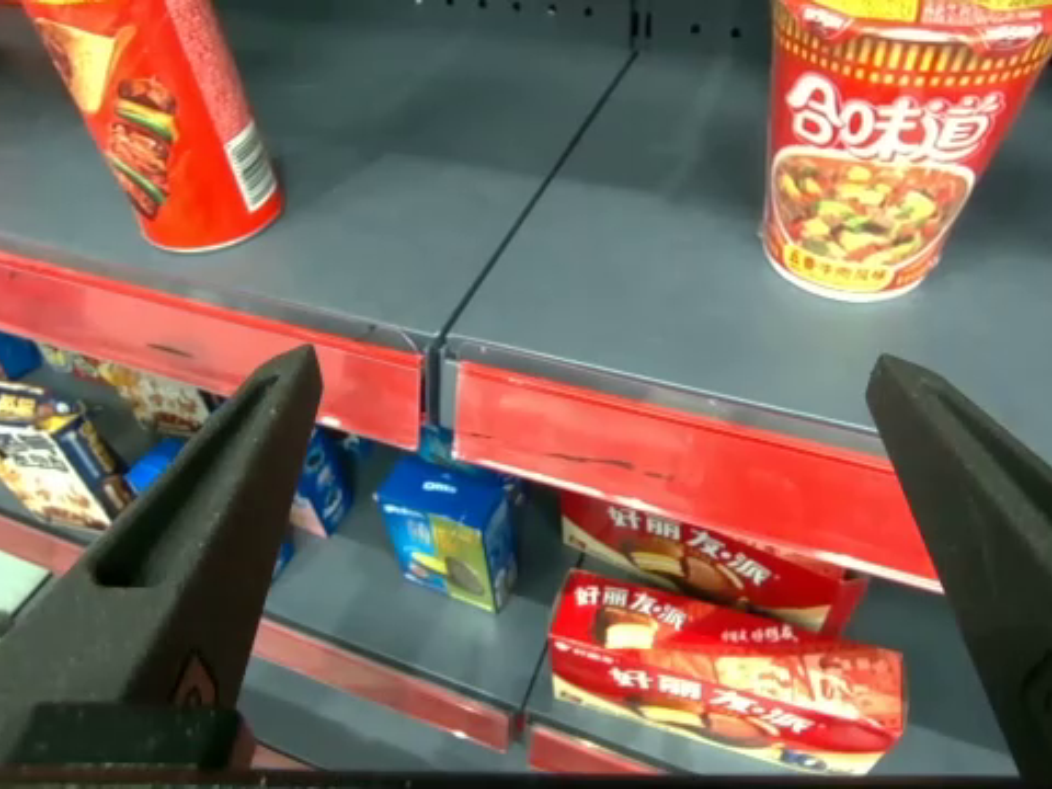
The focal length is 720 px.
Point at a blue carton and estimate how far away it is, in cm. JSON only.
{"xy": [443, 505], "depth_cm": 60.8}
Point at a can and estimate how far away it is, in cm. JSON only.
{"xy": [141, 55], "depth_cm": 27.1}
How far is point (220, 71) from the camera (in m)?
0.294
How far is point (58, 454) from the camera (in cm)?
65.0
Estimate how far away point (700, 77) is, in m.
0.440
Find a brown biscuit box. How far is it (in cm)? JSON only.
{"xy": [687, 557], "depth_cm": 62.3}
